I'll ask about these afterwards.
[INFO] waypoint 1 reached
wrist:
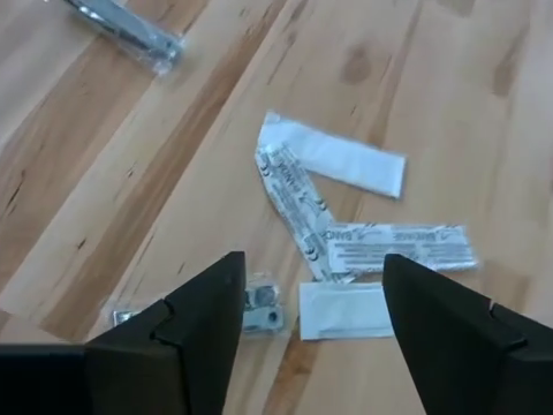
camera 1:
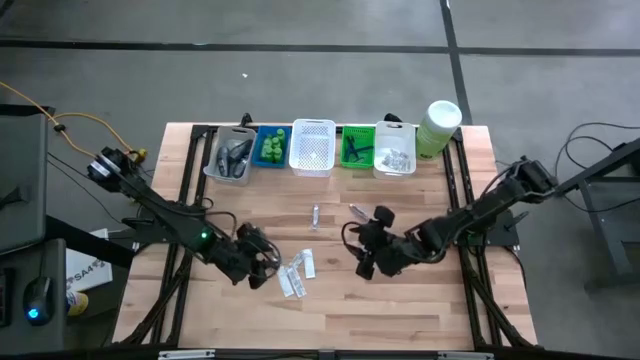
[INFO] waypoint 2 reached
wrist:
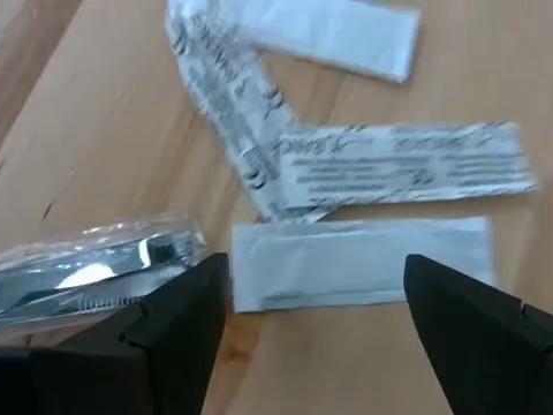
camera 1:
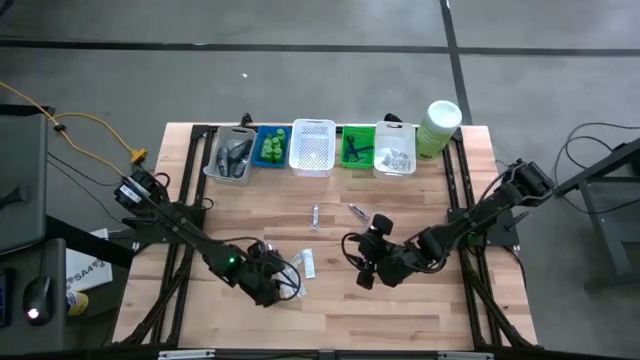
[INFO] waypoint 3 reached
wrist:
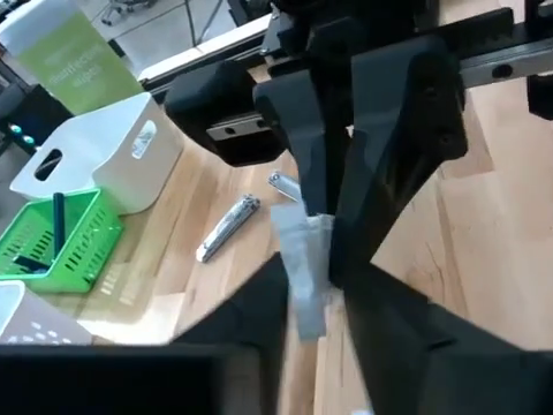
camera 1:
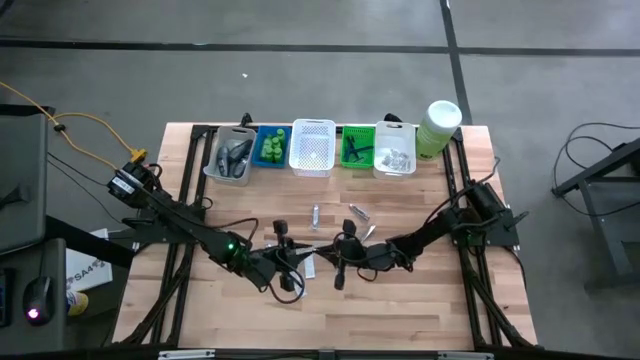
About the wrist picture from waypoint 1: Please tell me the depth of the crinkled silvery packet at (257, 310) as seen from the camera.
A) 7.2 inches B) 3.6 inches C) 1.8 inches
A)
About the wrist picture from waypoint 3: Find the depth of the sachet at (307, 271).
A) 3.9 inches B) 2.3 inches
A)
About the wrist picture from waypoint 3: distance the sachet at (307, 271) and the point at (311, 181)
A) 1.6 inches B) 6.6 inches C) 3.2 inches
A)
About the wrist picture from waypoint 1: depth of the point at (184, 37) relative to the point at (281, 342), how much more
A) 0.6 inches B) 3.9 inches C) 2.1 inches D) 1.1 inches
C)
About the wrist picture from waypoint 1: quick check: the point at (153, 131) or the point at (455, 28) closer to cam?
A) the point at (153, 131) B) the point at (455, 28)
A)
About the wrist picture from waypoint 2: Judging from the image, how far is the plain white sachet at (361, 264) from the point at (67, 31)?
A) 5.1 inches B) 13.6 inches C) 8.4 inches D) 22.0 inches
A)
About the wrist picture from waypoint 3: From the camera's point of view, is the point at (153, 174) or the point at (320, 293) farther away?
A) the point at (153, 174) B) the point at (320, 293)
A)
